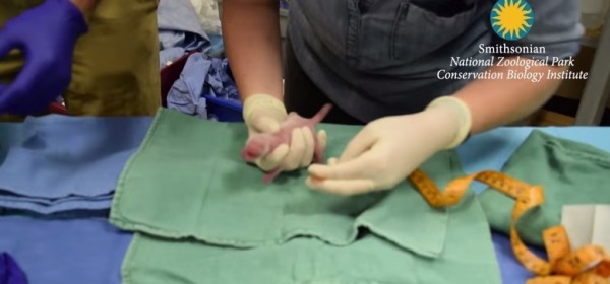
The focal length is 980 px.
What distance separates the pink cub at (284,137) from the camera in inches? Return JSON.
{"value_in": 46.3}

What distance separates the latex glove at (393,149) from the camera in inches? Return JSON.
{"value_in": 44.1}

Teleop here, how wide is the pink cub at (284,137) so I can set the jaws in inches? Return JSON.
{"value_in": 2.3}

